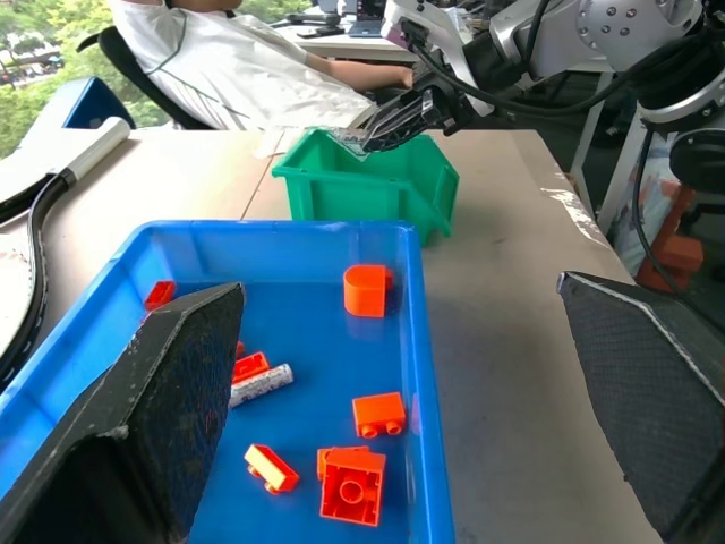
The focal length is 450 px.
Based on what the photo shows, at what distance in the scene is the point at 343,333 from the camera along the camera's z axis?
0.34 meters

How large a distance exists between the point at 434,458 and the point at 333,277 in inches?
8.47

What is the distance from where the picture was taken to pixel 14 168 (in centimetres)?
57.8

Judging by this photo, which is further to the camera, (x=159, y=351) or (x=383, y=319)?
(x=383, y=319)

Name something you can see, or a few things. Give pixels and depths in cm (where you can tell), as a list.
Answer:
- green bin [374,188]
- seated person [237,68]: 96.7 cm

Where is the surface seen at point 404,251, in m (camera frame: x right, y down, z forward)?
(0.029, -0.019, 0.348)

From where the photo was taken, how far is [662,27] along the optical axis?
10.68 inches

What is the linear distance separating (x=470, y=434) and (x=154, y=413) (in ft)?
0.81

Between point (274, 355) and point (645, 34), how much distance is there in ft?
1.05

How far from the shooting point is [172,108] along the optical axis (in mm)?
987

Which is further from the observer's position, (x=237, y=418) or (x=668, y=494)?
(x=237, y=418)

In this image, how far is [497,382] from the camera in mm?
307

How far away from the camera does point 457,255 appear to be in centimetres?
42.5

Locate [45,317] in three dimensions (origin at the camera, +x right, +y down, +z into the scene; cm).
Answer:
(-26.5, 3.5, 36.3)

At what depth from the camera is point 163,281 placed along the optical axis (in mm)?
363

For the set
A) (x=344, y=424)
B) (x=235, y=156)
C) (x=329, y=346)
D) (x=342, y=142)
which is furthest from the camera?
(x=235, y=156)

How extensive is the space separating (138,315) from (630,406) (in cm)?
34.6

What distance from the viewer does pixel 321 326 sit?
13.55 inches
